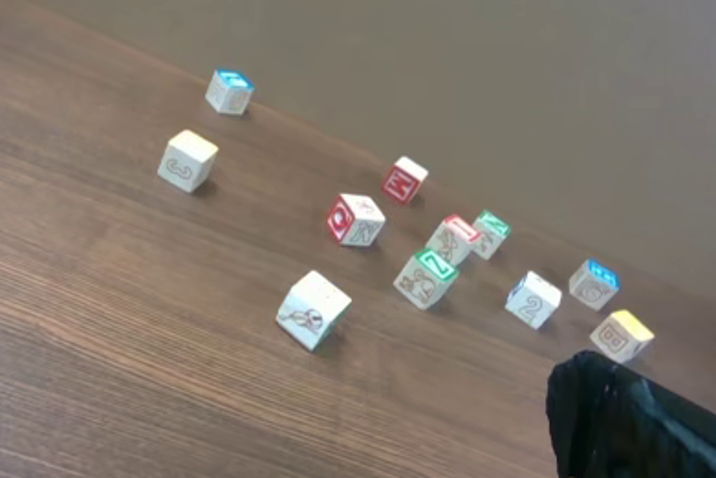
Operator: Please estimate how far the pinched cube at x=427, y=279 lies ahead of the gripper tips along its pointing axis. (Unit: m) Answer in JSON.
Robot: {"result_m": 0.28}
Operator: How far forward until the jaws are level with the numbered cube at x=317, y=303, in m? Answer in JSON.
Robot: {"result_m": 0.21}
